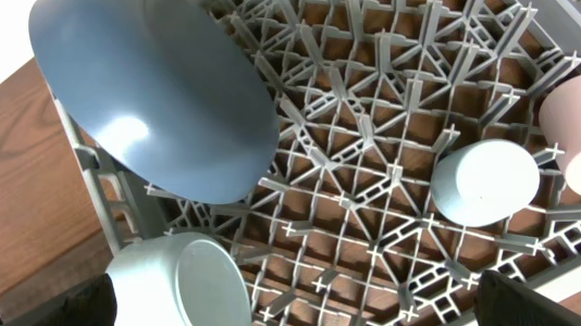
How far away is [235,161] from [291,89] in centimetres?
19.5

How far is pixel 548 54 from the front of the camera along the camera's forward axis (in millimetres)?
337

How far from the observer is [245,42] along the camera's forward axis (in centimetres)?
43.3

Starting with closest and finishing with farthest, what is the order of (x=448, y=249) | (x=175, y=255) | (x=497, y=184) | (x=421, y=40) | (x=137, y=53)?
(x=137, y=53), (x=175, y=255), (x=497, y=184), (x=448, y=249), (x=421, y=40)

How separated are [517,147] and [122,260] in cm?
29.0

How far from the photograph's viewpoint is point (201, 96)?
0.702 ft

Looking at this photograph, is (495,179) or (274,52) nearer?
(495,179)

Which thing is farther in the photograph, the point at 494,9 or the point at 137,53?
the point at 494,9

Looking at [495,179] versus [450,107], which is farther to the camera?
[450,107]

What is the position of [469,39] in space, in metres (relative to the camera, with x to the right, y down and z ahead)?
(0.186, -0.128, 0.363)

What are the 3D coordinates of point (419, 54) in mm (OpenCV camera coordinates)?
(138, -116, 378)

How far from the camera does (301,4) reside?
16.55 inches

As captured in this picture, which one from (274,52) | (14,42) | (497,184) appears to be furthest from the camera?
(14,42)

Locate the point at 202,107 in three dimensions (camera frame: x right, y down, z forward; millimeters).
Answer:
(-52, -33, 212)

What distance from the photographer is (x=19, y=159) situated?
52.7 centimetres

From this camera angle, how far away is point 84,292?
79 millimetres

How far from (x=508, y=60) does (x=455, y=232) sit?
182mm

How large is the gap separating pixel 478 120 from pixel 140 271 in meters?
0.324

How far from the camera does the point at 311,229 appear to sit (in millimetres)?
373

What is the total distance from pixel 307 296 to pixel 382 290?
0.262ft

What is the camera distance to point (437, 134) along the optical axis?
1.192ft

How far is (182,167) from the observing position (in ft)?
0.698

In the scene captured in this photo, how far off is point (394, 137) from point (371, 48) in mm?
106
